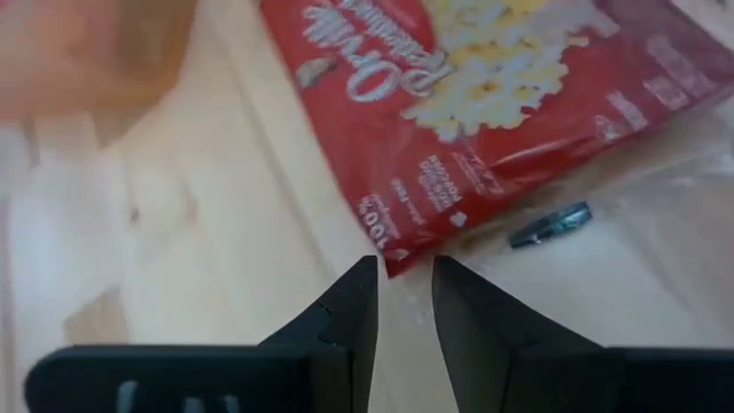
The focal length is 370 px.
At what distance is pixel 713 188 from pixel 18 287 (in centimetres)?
29.6

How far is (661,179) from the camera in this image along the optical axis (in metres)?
0.11

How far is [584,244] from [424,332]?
0.06 metres

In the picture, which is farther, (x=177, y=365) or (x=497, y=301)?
(x=497, y=301)

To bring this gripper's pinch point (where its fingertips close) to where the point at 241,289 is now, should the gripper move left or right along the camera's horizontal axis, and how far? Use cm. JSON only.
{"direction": "left", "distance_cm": 6.1}

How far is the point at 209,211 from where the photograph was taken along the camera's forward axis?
0.522 ft

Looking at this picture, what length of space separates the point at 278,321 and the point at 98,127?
0.16m

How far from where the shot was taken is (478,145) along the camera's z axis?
0.10 metres

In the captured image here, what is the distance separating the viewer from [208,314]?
0.481 ft

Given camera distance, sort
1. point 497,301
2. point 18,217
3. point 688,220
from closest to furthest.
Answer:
point 497,301 < point 688,220 < point 18,217

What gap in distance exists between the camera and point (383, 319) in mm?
125

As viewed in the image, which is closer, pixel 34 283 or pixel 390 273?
pixel 390 273

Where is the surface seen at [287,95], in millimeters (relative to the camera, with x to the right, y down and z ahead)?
(-36, -49, 160)

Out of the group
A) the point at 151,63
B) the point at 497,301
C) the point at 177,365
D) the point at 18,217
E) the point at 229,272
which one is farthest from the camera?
the point at 18,217

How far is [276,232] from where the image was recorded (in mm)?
145

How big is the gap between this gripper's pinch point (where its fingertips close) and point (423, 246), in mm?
10

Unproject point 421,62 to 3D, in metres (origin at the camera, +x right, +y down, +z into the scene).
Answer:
(0.016, -0.046, 0.117)

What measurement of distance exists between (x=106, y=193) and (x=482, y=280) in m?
0.19

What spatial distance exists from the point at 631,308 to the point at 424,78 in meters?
0.09

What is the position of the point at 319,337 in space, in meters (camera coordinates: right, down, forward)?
(-0.008, 0.021, 0.060)

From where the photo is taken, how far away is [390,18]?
12.7 centimetres

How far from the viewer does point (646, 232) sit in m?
0.10

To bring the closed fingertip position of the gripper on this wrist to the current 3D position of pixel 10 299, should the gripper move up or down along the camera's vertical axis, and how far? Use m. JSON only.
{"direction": "down", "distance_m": 0.029}

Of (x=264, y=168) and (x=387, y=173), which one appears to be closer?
(x=387, y=173)

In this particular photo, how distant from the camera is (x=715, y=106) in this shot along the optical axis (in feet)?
0.31

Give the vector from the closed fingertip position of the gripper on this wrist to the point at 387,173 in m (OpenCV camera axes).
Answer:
(-0.006, -0.029, 0.003)

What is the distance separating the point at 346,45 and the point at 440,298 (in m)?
0.09
